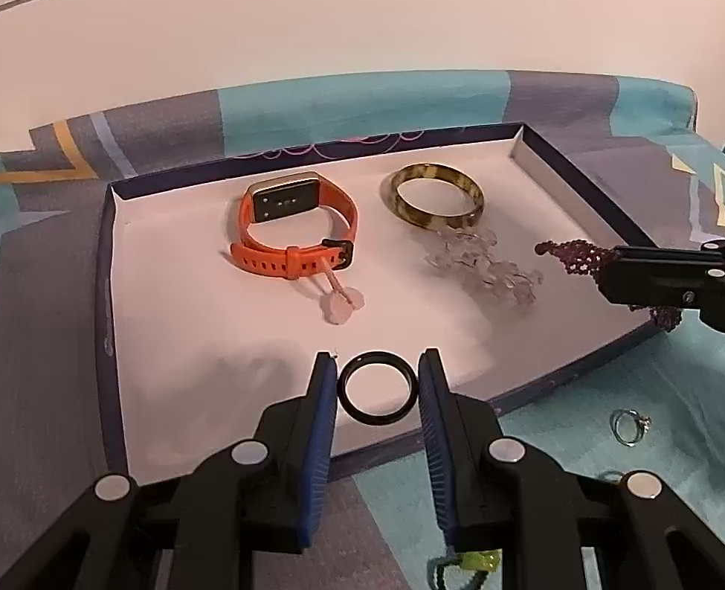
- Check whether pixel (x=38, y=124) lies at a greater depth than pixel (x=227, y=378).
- yes
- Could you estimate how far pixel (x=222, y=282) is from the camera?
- 22.9 centimeters
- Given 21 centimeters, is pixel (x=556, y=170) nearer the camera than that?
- no
